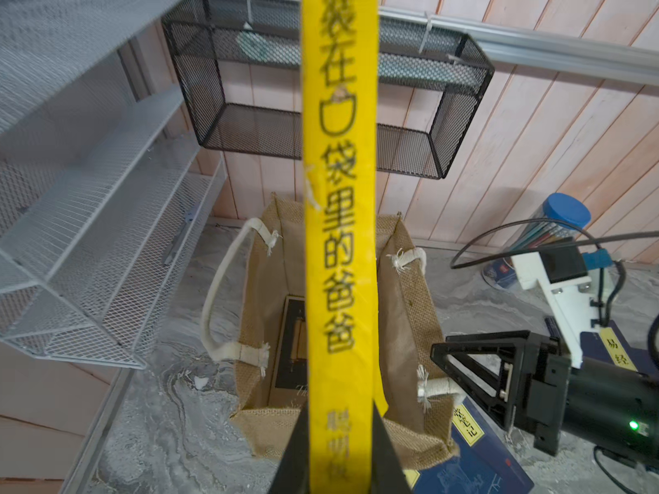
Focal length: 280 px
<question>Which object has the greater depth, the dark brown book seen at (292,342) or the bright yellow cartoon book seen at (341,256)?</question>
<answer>The dark brown book.</answer>
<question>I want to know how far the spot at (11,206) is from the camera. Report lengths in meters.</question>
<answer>0.284 m.</answer>
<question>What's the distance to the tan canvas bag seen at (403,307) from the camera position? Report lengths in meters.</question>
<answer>0.309 m.</answer>
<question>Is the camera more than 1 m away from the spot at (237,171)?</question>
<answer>No.</answer>
